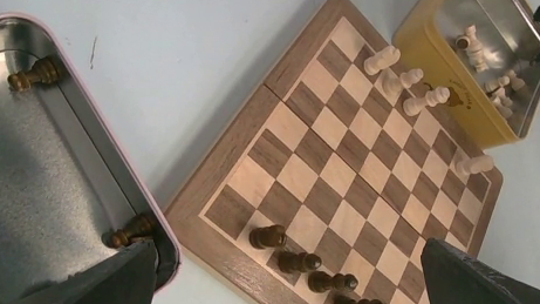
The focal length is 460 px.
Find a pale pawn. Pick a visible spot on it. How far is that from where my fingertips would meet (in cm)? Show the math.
Where the fingertips would meet: pixel (287, 240), depth ~ 14.9 cm
Pale pawn: pixel (438, 94), depth ~ 42.0 cm
Ahead = object depth - fingertip depth = 42.0 - 14.9 = 27.1 cm
Right of the fingertips ~ 13.5 cm
Down from the fingertips ~ -10.1 cm
Straight-line distance = sqrt(ahead**2 + right**2 + down**2) = sqrt(27.1**2 + 13.5**2 + (-10.1)**2) = 31.9 cm
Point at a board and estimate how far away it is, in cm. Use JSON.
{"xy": [321, 157], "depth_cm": 38.8}
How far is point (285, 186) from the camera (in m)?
0.364
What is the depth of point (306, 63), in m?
0.396
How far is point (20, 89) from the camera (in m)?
0.284
